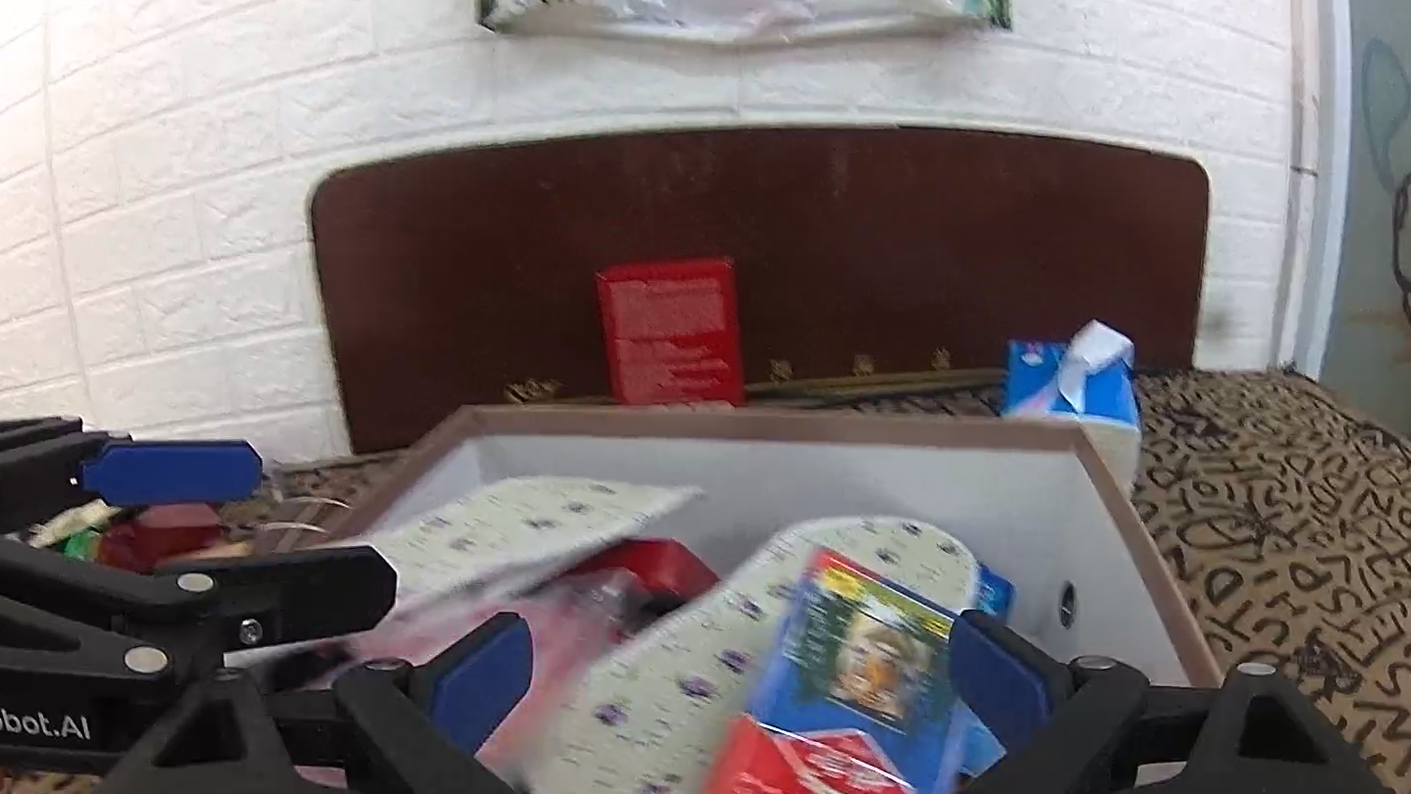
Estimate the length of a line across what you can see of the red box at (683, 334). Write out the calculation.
Physical span ~ 9.6 cm
Edges: (605, 342), (737, 329)
Span in pixels = sqrt((737 - 605)**2 + (342 - 329)**2) = 133 px
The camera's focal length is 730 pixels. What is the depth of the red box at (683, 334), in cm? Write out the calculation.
Distance = focal length * physical span / span in pixels = 730 * 9.6 / 133 = 52.7 cm
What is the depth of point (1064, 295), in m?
0.572
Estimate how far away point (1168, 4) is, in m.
0.477
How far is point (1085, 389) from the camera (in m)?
0.435
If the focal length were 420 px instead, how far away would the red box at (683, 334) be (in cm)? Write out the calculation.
Distance = focal length * physical span / span in pixels = 420 * 9.6 / 133 = 30.3 cm
